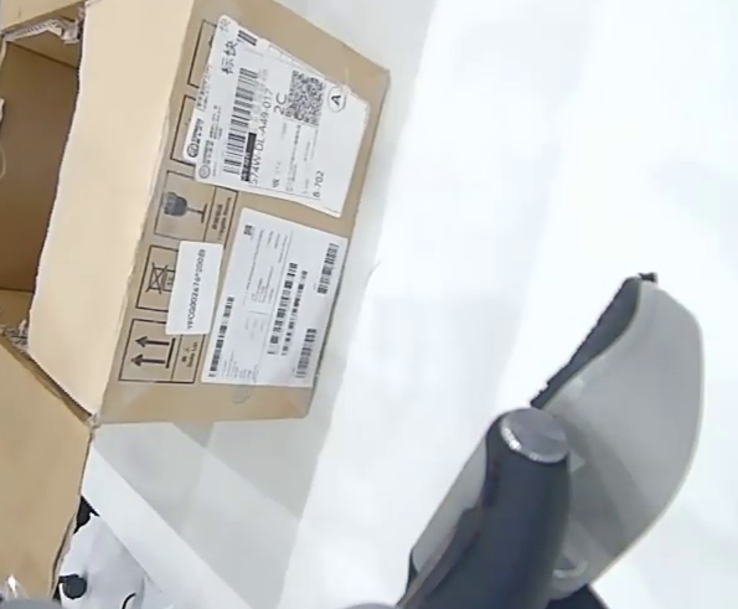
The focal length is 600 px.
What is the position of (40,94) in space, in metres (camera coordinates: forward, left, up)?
(0.472, 0.295, 0.189)

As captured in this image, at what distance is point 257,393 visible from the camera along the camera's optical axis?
352 mm

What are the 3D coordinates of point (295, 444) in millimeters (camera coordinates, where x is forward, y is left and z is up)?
(409, 52, -94)

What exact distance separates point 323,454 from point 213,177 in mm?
197

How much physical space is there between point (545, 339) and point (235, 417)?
0.562 ft

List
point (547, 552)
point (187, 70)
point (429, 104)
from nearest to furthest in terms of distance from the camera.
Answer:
point (547, 552) < point (187, 70) < point (429, 104)

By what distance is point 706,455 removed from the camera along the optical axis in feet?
0.908

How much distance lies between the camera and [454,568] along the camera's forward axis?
0.245 feet

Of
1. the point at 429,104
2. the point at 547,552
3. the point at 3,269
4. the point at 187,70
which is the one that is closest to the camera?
the point at 547,552

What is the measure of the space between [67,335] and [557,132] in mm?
279

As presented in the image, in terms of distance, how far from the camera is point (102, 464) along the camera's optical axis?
0.544 m

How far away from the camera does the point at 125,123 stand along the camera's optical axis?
0.929 ft

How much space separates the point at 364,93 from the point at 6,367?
285 mm

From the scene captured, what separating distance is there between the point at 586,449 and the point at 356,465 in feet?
0.994

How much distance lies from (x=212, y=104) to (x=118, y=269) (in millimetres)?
95

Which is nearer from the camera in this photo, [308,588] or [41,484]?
[41,484]

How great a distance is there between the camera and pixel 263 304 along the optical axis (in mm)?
337

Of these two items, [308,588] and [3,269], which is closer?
[308,588]

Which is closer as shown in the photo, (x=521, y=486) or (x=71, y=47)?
(x=521, y=486)

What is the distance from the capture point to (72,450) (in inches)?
11.16

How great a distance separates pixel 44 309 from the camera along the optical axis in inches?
12.54

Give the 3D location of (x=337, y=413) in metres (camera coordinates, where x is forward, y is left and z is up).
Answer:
(0.391, 0.023, -0.069)

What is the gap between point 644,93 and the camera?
0.300 m
